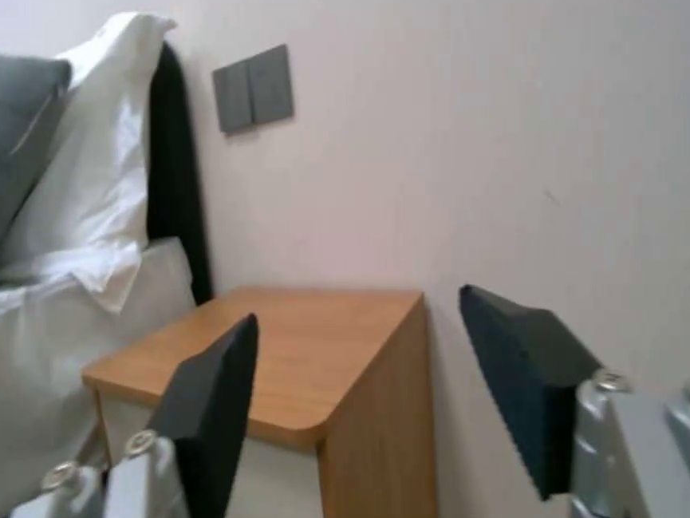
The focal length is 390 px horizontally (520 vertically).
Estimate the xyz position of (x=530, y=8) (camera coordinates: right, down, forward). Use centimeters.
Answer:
(23.3, -23.5, 49.0)

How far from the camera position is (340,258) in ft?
2.272

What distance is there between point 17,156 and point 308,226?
0.472m

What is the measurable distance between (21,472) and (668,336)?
0.853 m

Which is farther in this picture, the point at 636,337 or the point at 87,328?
the point at 87,328

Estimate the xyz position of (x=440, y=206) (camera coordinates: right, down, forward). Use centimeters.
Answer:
(14.5, -6.0, 59.1)

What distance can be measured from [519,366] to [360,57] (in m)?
0.583

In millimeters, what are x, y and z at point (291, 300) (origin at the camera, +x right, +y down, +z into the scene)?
(-93, 54, 672)

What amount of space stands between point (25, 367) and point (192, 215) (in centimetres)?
36.0

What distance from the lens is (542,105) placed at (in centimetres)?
50.3

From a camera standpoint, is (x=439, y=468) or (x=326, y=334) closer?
(x=326, y=334)

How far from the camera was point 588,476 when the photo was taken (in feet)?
0.240

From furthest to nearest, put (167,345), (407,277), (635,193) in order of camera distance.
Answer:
(407,277) > (167,345) > (635,193)

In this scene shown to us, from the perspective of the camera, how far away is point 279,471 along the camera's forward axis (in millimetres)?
380

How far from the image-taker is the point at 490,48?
520 millimetres

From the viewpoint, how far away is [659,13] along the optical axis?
0.434 metres

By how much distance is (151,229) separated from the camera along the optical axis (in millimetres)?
802

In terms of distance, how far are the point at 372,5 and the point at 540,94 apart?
0.852ft

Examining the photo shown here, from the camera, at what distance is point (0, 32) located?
1.097 meters

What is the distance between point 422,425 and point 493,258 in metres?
0.225

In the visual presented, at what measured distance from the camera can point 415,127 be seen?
1.929 feet

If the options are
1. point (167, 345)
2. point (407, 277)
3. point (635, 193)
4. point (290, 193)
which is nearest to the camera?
point (635, 193)

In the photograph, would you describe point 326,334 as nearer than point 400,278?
Yes
